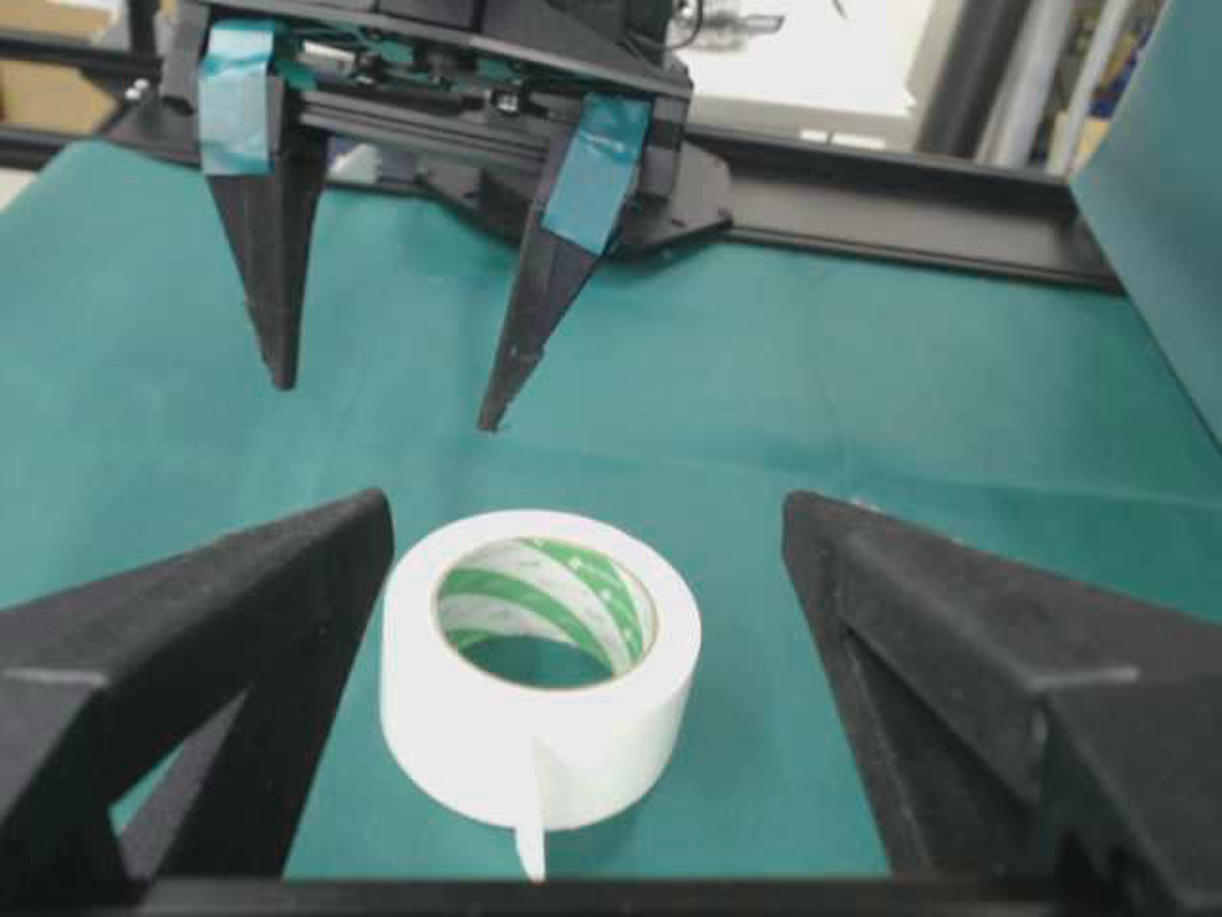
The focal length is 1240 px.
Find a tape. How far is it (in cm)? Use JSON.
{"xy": [527, 759], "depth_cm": 39.0}
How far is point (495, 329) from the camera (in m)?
0.69
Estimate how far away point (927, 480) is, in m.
0.63
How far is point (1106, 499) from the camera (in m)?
0.63
